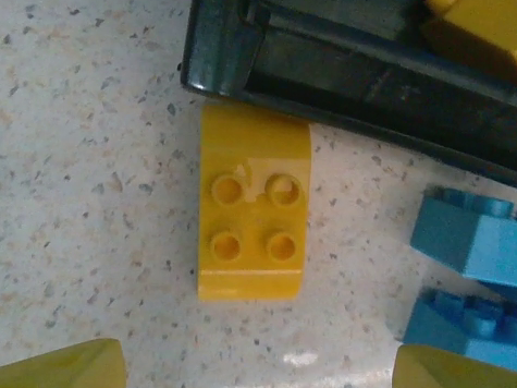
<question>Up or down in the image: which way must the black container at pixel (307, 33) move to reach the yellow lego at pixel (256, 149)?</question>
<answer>down</answer>
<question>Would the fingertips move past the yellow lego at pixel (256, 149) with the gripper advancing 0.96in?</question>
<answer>nope</answer>
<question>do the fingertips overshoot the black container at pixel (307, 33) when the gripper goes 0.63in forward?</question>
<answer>nope</answer>
